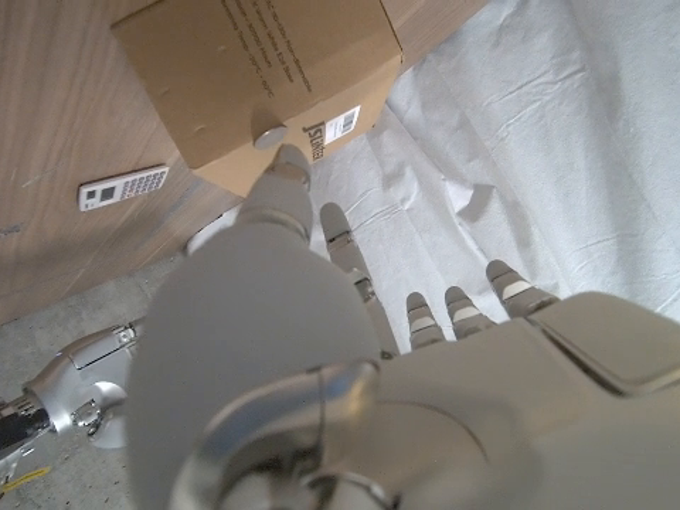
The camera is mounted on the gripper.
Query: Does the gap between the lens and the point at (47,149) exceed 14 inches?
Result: no
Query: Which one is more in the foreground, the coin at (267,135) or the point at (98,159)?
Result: The coin at (267,135), it seems.
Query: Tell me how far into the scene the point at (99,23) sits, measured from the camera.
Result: About 18.4 centimeters.
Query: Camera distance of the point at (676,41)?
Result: The depth is 35.6 centimeters.
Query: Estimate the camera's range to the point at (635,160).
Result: Estimated at 40.4 centimeters.
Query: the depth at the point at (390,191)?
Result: 63.7 centimeters, roughly.
